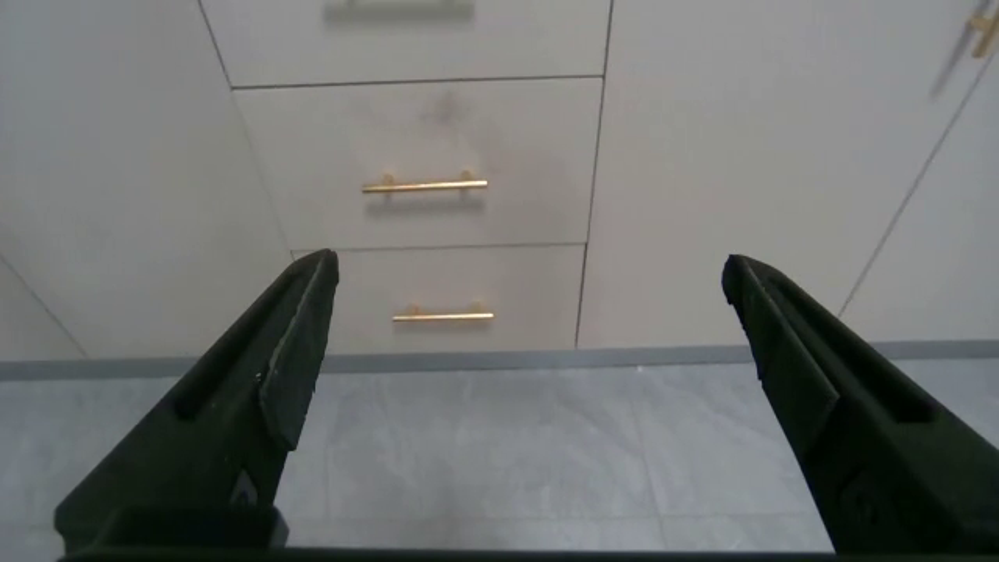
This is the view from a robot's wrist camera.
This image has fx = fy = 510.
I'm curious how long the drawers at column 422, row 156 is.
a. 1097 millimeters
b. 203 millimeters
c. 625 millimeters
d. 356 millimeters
d
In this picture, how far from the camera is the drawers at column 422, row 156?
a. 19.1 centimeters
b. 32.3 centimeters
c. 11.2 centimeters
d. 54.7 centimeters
d
